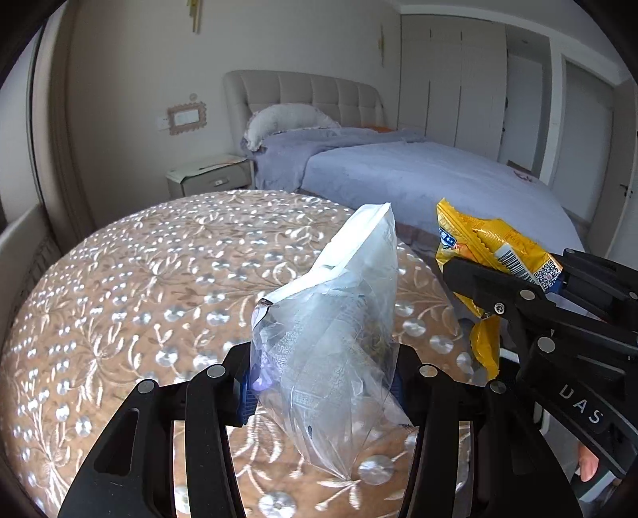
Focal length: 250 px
[request] the spot at pixel (428, 74) further from lens than the spot at pixel (191, 161)
[reply] yes
[request] What's the range from the camera to the spot at pixel (146, 328) in millimeters?
[reply] 221 mm
[request] From where this photo was taken, how far away is the spot at pixel (408, 329) in millimeters?
[reply] 233 mm
[request] the camera and the spot at pixel (341, 157) more than 2200 mm apart?
[reply] no
[request] Depth reading at the spot at pixel (228, 218) in millimeters?
[reply] 440 mm
[request] Is the gap between the camera and the spot at pixel (477, 152) smaller than 5000 mm?
[reply] yes
